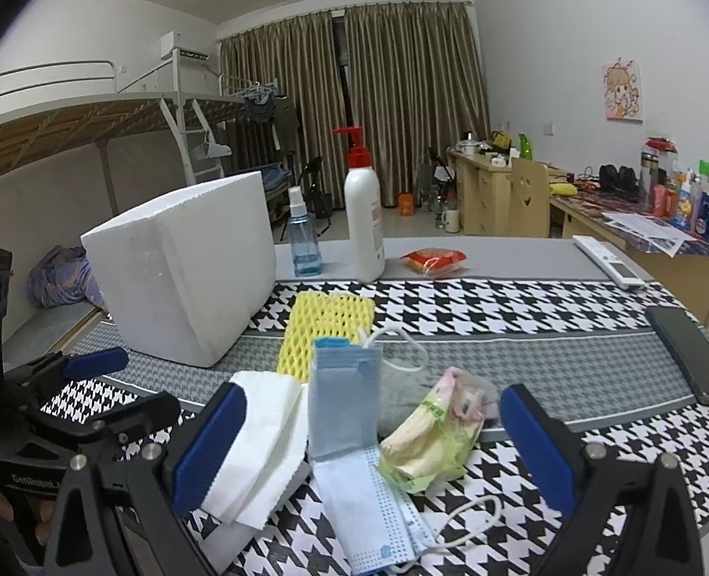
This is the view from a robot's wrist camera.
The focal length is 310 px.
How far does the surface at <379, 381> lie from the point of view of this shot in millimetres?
approximately 163 millimetres
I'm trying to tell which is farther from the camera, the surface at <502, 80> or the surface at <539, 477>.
the surface at <502, 80>
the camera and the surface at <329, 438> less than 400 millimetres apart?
yes
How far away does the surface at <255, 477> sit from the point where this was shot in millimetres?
approximately 151 millimetres
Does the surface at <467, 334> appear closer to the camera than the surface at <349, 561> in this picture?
no
